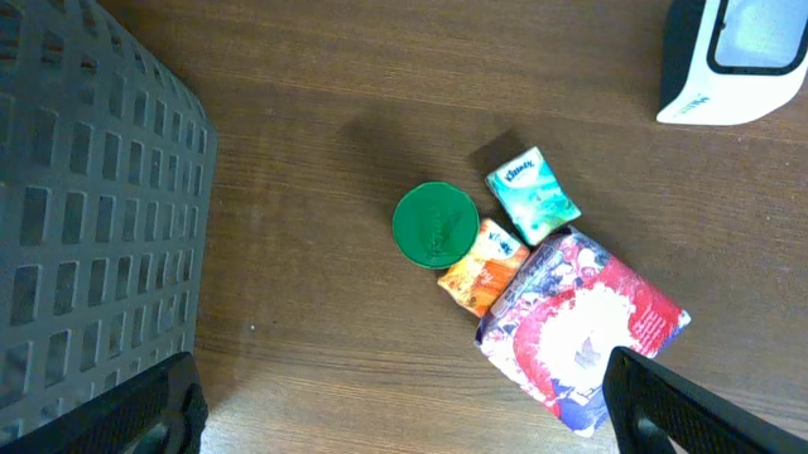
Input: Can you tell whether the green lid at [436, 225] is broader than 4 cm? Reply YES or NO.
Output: YES.
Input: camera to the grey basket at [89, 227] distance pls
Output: Depth: 23.1 cm.
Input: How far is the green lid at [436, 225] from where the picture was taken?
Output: Close to 31.0 cm.
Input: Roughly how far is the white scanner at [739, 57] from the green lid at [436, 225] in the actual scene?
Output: About 27.4 cm apart.
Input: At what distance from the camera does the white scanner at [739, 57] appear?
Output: I'd say 31.9 cm.
